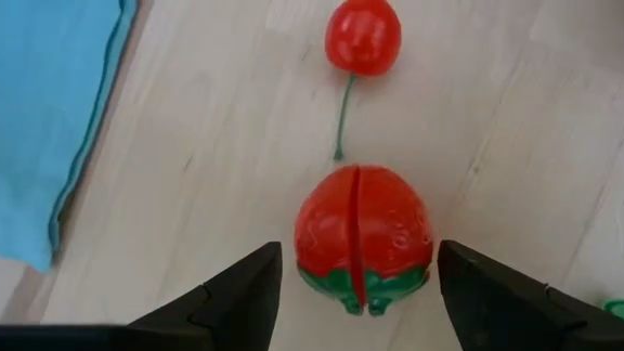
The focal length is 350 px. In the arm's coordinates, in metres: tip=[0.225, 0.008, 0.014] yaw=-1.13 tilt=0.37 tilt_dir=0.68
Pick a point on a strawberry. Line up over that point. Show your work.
Strawberry: at (362, 235)
Where the gripper would land: (353, 259)
Error right in the picture ≈ 0.002 m
Error up in the picture ≈ 0.009 m
Picture right, in the arm's axes = (cos(yaw), sin(yaw)) = (cos(-1.13), sin(-1.13)) = (0.427, -0.904)
Picture up, in the arm's axes = (-sin(yaw), cos(yaw)) = (0.904, 0.427)
Move = error right × picture right + error up × picture up = 0.002 × (0.427, -0.904) + 0.009 × (0.904, 0.427) = (0.009, 0.002) m
Target = tip + move = (0.225, 0.008) + (0.009, 0.002) = (0.234, 0.010) m
Distance to move = √(0.009² + 0.002²) = 0.009 m
Lined up already (within 0.02 m)? 0.009 < 0.02, so yes
